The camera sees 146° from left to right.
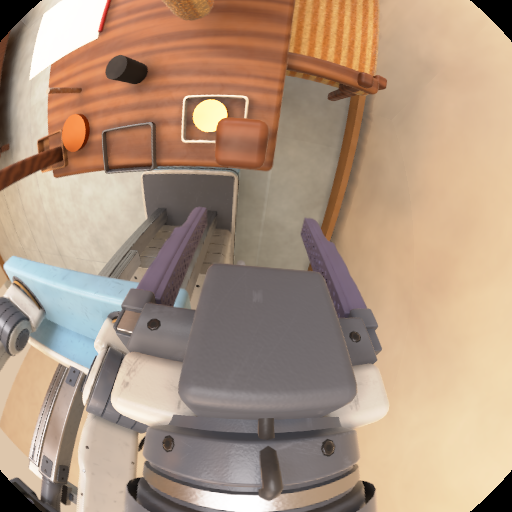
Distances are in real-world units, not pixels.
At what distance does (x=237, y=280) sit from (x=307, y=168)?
4.091ft

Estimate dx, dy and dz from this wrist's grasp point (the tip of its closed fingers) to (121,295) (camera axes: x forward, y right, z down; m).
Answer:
(0.071, -0.190, 0.085)

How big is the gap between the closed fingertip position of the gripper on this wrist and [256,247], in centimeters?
129.7

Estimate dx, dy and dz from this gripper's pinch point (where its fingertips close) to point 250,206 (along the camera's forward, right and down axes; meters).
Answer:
(1.112, -0.035, -0.292)

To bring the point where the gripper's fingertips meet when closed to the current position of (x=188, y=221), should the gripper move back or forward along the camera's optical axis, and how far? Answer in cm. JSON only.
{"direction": "back", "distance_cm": 3.1}

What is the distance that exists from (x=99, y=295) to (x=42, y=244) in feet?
8.558

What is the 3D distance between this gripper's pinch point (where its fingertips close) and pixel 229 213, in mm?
938

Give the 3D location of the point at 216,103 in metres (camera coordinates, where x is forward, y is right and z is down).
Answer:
(0.315, -0.079, -0.304)

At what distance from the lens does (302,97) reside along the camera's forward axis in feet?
2.845

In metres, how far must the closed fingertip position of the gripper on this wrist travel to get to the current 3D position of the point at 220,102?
0.320

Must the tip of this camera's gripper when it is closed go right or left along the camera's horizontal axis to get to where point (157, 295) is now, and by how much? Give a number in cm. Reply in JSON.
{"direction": "left", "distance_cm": 4.2}

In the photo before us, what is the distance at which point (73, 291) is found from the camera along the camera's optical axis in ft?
0.736

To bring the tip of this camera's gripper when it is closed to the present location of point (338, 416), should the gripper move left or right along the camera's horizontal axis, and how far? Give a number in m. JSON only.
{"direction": "right", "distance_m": 0.022}

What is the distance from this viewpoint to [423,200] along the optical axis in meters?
0.522

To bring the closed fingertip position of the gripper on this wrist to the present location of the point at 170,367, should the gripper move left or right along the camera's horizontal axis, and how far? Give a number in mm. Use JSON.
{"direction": "left", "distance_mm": 22}

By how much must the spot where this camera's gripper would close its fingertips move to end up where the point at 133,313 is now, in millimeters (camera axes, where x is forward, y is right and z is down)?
(-100, -47, 52)

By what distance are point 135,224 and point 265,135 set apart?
1.507 metres

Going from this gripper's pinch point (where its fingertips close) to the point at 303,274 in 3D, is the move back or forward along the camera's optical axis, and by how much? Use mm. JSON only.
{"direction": "back", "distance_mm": 116}

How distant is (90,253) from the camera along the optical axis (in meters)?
1.495

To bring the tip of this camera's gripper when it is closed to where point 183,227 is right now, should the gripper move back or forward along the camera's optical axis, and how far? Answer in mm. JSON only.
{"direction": "back", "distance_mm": 40}
